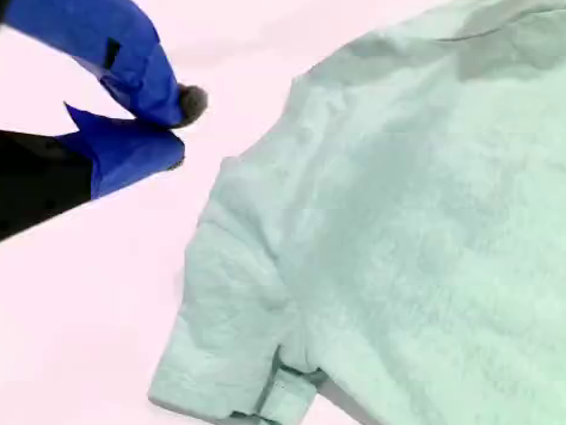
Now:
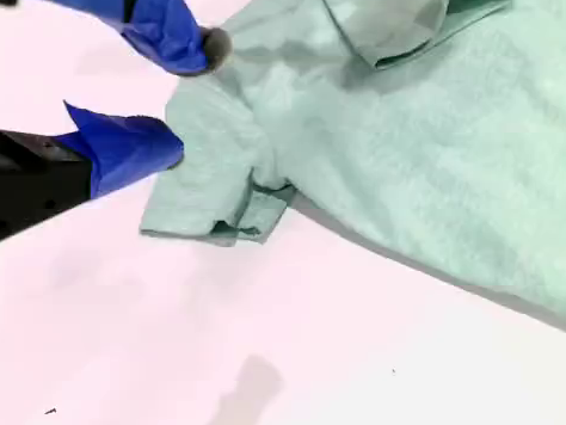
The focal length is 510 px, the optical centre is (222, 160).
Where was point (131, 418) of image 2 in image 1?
out of view
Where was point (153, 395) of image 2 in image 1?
out of view
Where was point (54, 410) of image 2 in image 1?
out of view
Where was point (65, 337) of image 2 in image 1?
[106, 392]
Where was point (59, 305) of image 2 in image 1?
[100, 357]
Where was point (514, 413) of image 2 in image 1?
out of view
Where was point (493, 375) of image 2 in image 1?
out of view
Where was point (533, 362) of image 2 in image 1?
out of view
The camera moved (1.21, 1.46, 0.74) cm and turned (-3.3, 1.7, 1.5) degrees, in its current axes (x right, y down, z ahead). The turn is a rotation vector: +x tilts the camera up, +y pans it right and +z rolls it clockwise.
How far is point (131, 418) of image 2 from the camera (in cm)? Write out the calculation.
In image 1: out of view, so can't triangulate
Estimated depth ≈ 17.8 cm
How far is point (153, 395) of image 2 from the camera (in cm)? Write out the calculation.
In image 1: out of view, so can't triangulate
Estimated depth ≈ 18.0 cm
